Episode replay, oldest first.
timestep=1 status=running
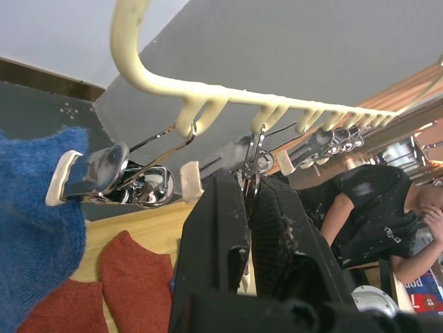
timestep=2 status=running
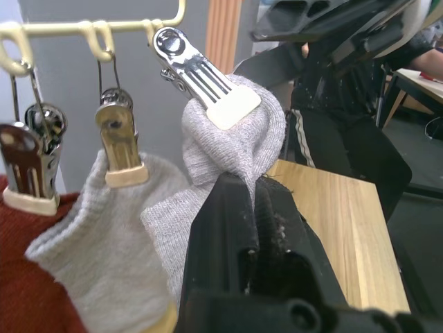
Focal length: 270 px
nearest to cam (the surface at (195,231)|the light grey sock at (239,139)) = The surface at (195,231)
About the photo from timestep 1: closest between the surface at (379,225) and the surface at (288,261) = The surface at (288,261)
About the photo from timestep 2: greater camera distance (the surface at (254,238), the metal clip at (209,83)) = The metal clip at (209,83)
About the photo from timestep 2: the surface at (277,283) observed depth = 65 millimetres
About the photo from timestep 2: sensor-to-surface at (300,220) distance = 71 millimetres
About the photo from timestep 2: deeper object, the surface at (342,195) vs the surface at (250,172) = The surface at (342,195)
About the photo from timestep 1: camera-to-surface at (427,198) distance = 1048 millimetres
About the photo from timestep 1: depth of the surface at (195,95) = 90 millimetres
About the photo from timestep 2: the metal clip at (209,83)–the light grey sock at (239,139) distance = 27 millimetres
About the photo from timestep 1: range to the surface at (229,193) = 78 millimetres
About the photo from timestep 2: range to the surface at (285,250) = 63 millimetres
